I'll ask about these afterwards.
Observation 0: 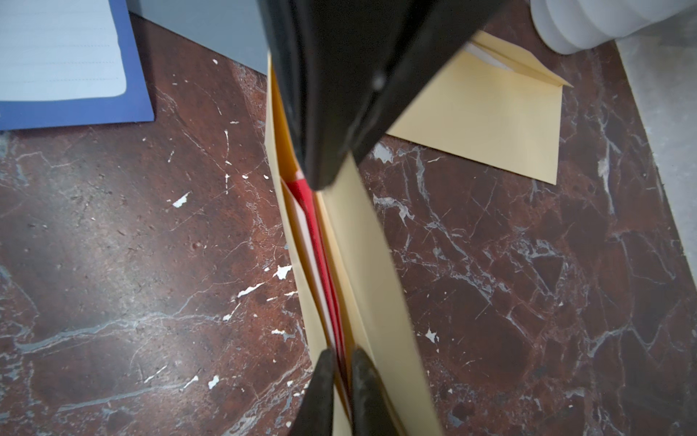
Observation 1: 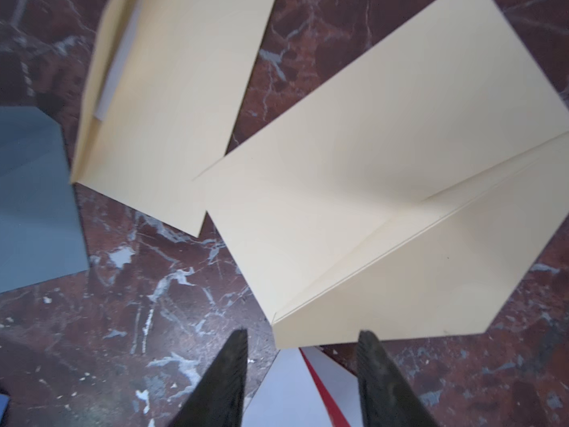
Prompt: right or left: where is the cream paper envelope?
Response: right

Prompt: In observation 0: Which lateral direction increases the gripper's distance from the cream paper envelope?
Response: left

